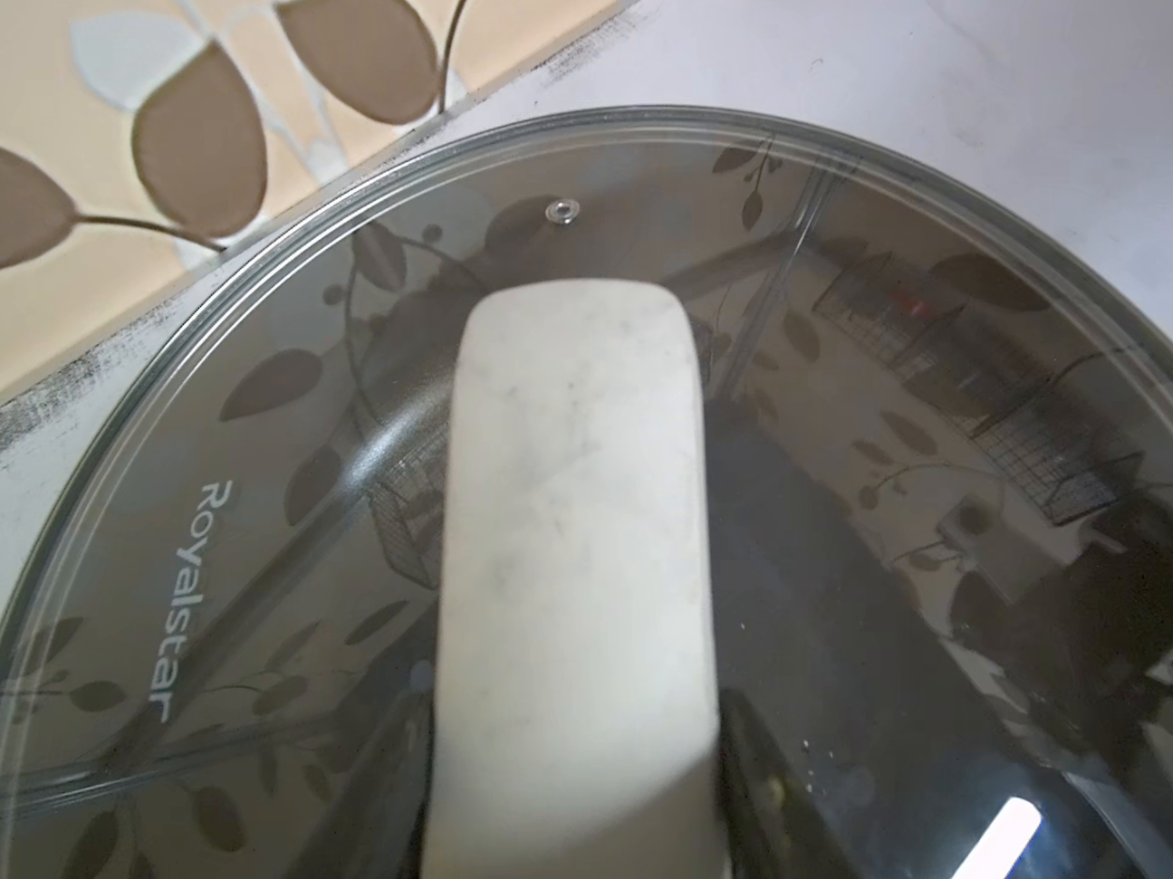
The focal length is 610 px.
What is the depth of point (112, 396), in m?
0.309
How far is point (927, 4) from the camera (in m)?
0.364
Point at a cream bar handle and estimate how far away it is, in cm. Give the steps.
Location: (572, 541)
Endpoints: (439, 600), (712, 600)
Apparent size = 712 - 439 = 273 px
Physical size ~ 4.0 cm
Depth = focal length * physical size / apparent size = 610 * 4.0 / 273 = 8.9 cm
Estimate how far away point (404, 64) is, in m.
0.367
